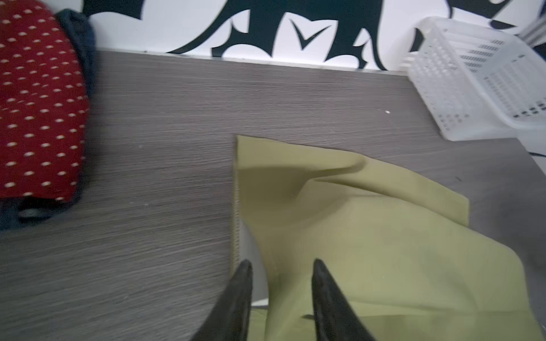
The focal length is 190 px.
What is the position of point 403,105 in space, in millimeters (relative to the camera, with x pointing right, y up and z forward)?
(273, 120, 422)

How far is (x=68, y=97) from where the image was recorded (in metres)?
0.202

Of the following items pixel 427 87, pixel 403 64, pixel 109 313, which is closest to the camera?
pixel 109 313

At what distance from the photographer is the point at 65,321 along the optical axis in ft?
0.544

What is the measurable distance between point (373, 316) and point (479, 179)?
36.7cm

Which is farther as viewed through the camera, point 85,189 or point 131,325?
point 85,189

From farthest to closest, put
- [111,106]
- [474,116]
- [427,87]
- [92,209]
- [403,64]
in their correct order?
[403,64] → [427,87] → [474,116] → [111,106] → [92,209]

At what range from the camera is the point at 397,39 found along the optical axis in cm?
43.5

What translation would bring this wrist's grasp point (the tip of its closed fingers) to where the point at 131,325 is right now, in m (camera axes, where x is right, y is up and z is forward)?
(-0.134, -0.088, 0.081)

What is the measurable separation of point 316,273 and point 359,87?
40.9cm

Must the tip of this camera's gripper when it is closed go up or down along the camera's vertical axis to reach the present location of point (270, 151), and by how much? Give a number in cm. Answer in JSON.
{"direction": "up", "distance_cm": 6.8}

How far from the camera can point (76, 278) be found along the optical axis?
0.179 m

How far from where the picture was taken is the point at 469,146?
420 mm

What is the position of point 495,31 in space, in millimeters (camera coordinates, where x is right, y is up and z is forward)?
(533, 304, 469)

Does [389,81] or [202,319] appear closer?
[202,319]

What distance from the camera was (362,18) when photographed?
1.233ft

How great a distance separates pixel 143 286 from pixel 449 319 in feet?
1.106

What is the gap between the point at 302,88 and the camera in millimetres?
365

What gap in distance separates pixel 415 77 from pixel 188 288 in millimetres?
581

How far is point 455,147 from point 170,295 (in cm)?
55.2

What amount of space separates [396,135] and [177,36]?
43.8cm

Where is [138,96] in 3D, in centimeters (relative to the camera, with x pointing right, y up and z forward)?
(-20.1, 8.9, 27.2)

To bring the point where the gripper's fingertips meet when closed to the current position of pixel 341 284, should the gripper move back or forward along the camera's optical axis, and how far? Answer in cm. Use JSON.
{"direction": "forward", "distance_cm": 10.8}

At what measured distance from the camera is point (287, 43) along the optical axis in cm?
38.4

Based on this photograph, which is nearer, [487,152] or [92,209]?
[92,209]

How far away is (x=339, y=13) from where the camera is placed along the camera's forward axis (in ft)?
1.180

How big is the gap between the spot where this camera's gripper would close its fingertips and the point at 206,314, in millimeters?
151
